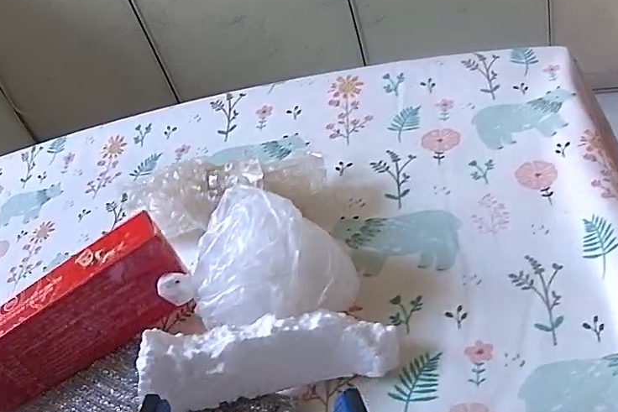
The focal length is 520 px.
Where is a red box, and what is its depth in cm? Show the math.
Position in the image: (96, 300)
Endpoints: (35, 281), (90, 363)
Size in pixels = √((90 - 35)² + (363 - 281)²) = 99 px
True size ≈ 4.6 cm
Distance from the camera = focal length · true size / size in pixels = 520 · 4.6 / 99 = 24.2 cm
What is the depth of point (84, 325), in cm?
22.7
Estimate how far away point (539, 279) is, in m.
0.20
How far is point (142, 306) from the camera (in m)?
0.23
